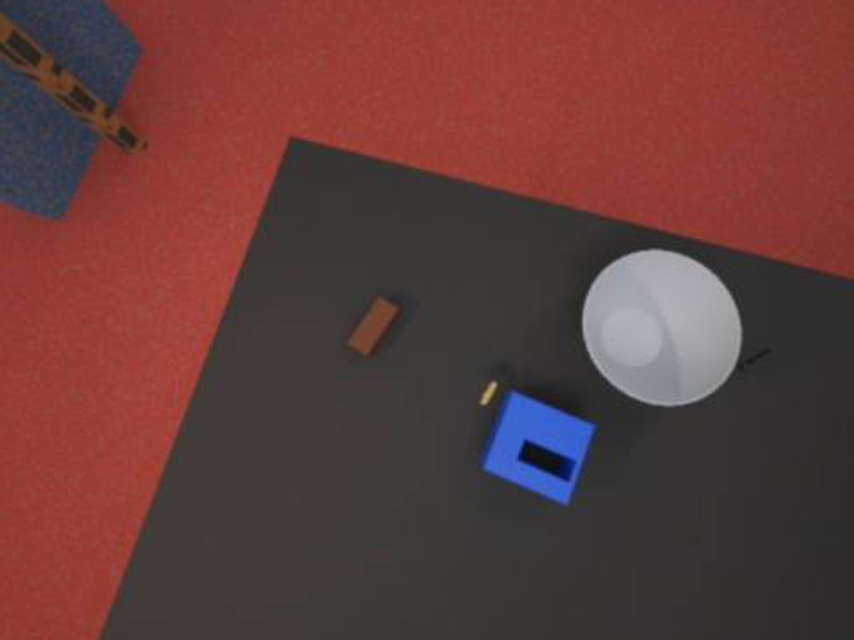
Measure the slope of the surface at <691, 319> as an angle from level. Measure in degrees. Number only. 56
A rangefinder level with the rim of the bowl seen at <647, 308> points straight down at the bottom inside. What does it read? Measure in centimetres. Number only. 6.9
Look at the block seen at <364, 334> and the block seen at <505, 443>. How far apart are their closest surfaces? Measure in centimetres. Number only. 14.6
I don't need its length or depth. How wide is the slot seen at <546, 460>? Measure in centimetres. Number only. 2.1
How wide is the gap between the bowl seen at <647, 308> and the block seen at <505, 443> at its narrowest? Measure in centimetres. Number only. 4.3
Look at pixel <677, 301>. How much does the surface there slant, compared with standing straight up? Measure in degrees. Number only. 34
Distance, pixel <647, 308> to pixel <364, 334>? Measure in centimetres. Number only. 31.1
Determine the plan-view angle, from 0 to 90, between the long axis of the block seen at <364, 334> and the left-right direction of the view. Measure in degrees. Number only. 57
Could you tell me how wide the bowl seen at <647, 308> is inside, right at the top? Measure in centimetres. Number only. 14.6
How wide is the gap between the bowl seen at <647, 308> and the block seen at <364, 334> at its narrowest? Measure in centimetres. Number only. 18.9
